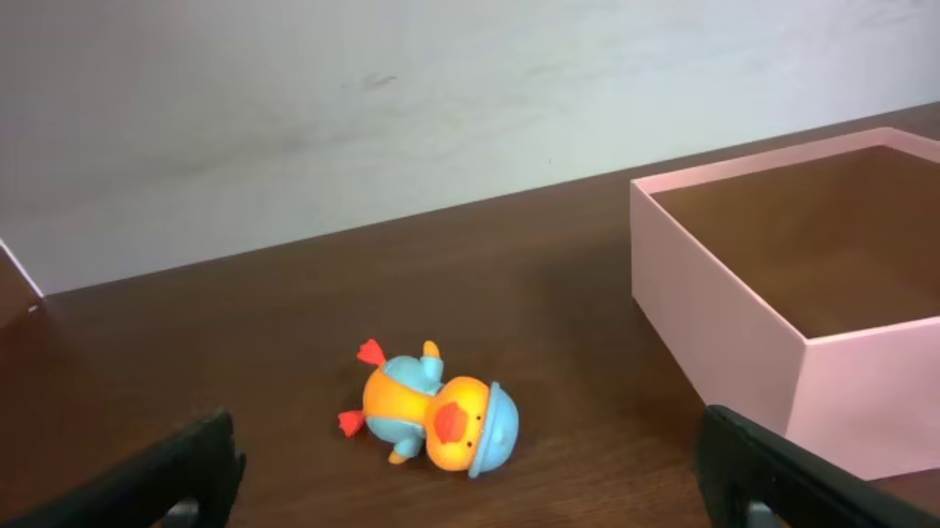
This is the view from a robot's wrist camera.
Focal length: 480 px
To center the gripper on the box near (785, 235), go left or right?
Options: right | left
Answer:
right
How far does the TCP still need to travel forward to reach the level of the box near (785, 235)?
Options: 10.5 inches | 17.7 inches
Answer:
10.5 inches
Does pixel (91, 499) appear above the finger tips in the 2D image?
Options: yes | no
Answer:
no
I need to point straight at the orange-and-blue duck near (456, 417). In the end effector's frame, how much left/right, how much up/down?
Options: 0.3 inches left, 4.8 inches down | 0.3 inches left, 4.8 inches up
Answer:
0.3 inches left, 4.8 inches down
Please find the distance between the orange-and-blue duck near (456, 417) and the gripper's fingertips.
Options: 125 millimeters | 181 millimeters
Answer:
181 millimeters
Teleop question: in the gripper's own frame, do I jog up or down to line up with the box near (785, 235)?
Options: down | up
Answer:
down
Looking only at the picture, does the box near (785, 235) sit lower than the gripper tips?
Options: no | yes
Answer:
no
